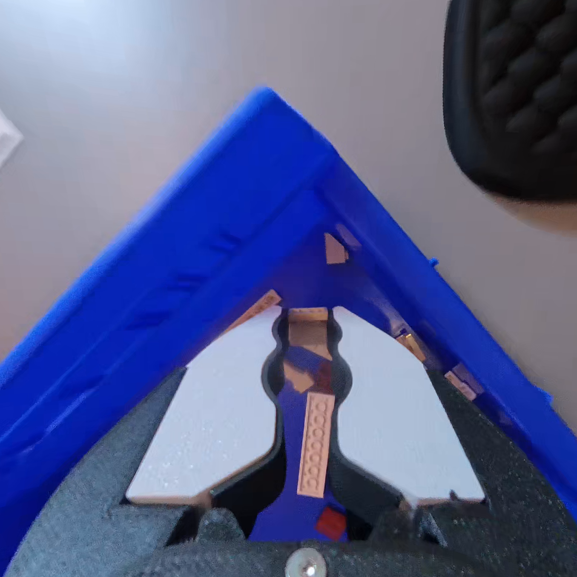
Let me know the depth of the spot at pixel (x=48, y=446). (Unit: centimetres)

17.9

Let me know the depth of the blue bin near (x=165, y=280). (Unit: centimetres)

13.1

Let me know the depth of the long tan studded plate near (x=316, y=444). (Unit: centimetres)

19.2

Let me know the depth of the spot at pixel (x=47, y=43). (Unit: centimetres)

22.3

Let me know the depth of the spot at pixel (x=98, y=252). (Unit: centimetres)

22.2

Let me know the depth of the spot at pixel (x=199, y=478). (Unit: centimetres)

6.3

